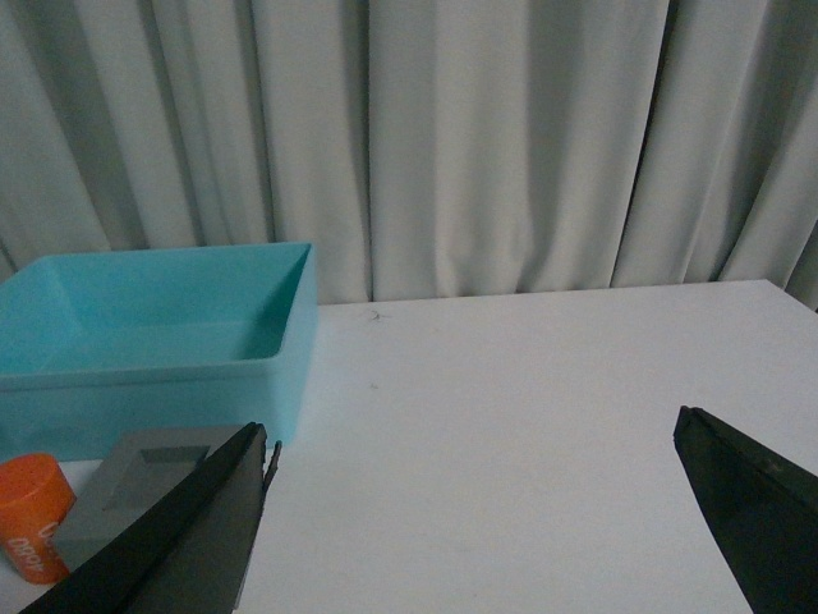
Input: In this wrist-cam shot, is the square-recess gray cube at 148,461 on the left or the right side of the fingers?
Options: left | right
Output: left
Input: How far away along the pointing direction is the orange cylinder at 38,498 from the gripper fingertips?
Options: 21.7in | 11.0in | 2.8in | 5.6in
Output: 5.6in
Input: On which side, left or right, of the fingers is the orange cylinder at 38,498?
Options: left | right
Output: left
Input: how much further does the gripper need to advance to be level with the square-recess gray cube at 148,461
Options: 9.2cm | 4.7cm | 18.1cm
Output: 18.1cm
